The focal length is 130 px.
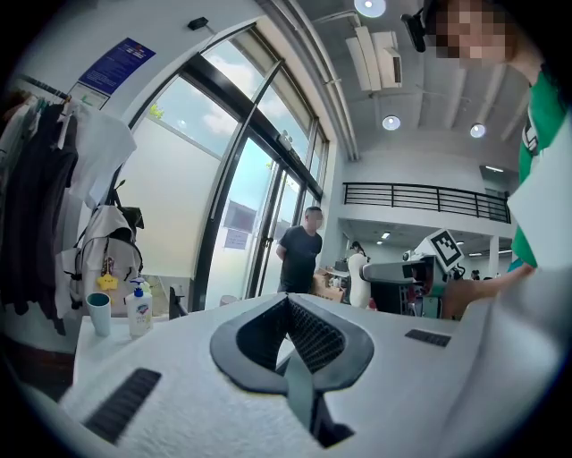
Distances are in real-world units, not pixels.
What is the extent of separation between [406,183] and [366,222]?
1821 millimetres

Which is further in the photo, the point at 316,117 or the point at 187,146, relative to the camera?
the point at 316,117

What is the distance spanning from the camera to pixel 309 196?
10.182ft

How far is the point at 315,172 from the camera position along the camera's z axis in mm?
3347

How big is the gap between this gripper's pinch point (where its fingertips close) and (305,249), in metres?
1.262

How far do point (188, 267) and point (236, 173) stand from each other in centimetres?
110.7

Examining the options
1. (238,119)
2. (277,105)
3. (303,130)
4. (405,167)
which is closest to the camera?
(238,119)

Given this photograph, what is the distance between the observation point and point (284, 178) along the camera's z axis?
2106 mm

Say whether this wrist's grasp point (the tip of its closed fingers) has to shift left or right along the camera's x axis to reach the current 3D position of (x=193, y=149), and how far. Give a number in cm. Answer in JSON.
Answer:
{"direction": "left", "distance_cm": 85.5}

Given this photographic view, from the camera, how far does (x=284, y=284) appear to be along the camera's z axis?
1.261m

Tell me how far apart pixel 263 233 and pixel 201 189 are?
956 millimetres

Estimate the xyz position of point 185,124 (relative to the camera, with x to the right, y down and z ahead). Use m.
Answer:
(-0.908, -0.933, 0.887)

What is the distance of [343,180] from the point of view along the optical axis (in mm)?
4404

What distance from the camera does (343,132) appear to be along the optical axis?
11.372 ft

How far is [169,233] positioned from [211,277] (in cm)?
63.3

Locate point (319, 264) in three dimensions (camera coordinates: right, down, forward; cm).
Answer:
(85.0, 92.8, 320.9)

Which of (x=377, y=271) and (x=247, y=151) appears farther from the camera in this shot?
(x=247, y=151)

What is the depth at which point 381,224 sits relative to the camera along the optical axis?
3879 mm

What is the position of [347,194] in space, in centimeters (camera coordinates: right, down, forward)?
(210.5, -109.5, 427.5)

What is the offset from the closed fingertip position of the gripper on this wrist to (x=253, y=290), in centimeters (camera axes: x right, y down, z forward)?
(-45.3, 84.0, 165.8)

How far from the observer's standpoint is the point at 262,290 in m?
1.885

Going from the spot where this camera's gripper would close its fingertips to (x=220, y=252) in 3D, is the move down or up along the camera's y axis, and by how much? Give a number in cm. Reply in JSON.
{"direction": "down", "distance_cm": 22.6}

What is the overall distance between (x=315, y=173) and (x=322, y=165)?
1.941 ft

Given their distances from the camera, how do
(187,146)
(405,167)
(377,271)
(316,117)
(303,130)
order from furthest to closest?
(405,167)
(316,117)
(303,130)
(187,146)
(377,271)

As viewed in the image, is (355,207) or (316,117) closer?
(316,117)

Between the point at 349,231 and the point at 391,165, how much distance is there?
10.642 feet

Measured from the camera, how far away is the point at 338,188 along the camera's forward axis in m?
3.896
